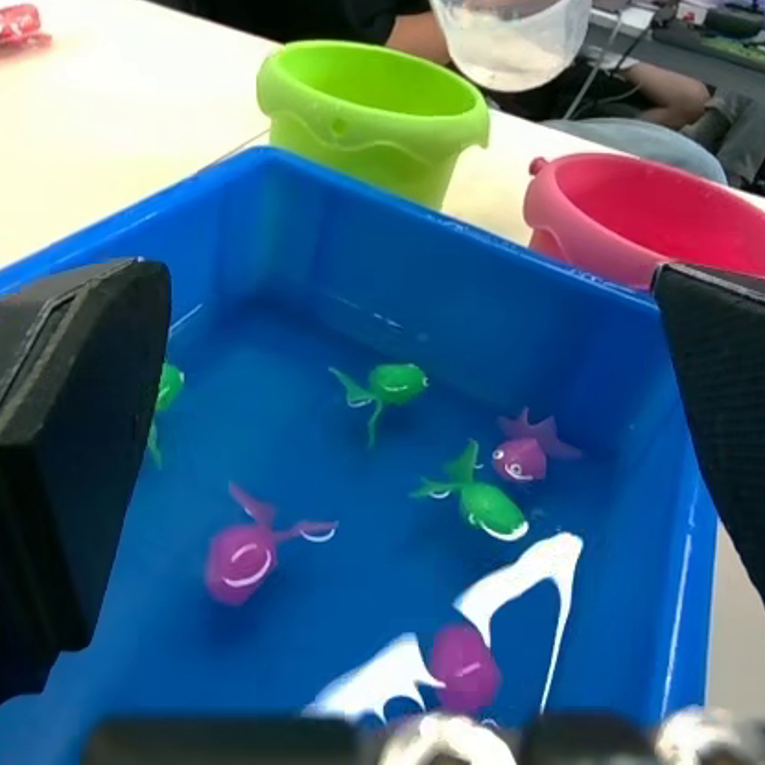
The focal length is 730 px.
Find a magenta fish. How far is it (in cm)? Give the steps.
Position in the image: (461, 662)
Edges: (442, 631), (481, 708)
Apparent size = √((481 - 442)² + (708 - 631)²) = 86 px
Actual size ≈ 2.2 cm
Depth = focal length × actual size / apparent size = 730 × 2.2 / 86 = 18.7 cm
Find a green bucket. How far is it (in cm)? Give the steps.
Position in the image: (380, 115)
Edges: (261, 68), (465, 148)
Apparent size = √((465 - 261)² + (148 - 68)²) = 219 px
Actual size ≈ 10.3 cm
Depth = focal length × actual size / apparent size = 730 × 10.3 / 219 = 34.3 cm
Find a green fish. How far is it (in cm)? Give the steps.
Position in the image: (487, 506)
Edges: (447, 472), (501, 539)
Apparent size = √((501 - 447)² + (539 - 472)²) = 86 px
Actual size ≈ 3.0 cm
Depth = focal length × actual size / apparent size = 730 × 3.0 / 86 = 25.5 cm
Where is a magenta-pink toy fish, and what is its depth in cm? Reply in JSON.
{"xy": [518, 459], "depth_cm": 25.8}
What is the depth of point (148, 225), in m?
0.228
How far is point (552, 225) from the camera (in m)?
0.276
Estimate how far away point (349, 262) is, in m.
0.287
